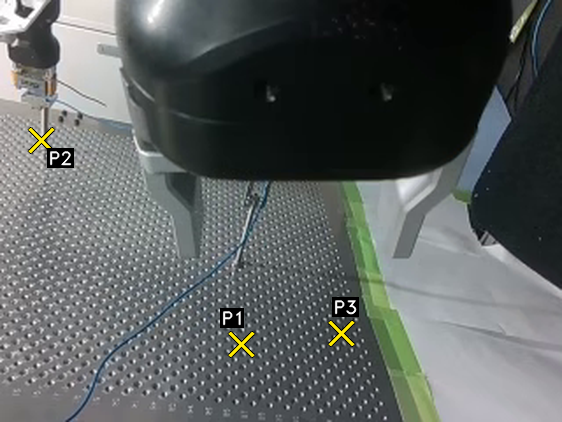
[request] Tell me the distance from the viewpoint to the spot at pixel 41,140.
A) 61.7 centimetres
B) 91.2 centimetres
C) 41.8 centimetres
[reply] B)
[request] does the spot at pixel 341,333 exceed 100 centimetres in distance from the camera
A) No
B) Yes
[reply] A)
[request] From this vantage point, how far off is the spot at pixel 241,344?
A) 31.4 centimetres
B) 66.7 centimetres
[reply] B)
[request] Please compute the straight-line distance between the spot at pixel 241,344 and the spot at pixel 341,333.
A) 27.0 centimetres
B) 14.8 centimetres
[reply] B)
